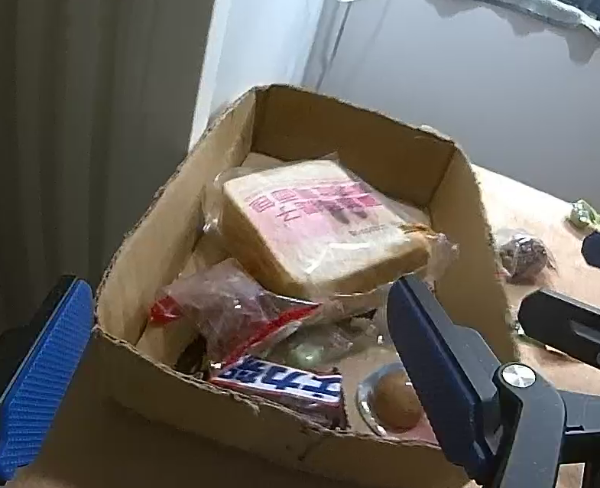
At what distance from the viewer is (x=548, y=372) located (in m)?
0.274

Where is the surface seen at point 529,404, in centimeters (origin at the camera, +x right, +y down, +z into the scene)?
(4.2, 3.0, 7.5)

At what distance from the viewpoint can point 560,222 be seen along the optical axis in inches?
17.36

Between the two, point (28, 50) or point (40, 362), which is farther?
point (28, 50)

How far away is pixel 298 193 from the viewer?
0.868 ft

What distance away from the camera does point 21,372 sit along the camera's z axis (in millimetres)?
75

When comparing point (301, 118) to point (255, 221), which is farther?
point (301, 118)

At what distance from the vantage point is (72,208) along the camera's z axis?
0.951 feet

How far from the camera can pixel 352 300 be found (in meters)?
0.224

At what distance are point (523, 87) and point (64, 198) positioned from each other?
0.825m

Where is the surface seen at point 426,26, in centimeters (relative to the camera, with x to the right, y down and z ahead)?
(24.1, -38.3, 77.1)

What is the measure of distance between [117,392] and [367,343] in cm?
13.3

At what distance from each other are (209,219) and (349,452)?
0.175 metres

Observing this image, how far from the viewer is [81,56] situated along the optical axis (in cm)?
22.0

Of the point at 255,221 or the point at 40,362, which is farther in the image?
the point at 255,221

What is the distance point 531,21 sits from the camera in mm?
726

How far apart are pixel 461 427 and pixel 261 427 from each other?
0.089 meters

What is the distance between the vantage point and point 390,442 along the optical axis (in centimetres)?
14.8

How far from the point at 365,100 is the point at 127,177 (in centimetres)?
69.6

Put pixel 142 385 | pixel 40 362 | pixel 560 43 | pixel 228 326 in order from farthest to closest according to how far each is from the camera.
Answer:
1. pixel 560 43
2. pixel 228 326
3. pixel 142 385
4. pixel 40 362

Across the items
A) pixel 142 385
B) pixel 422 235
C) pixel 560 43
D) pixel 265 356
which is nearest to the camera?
pixel 142 385

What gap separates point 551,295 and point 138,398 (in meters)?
0.154

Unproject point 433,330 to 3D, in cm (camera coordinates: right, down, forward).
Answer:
(2.9, 2.0, 9.9)
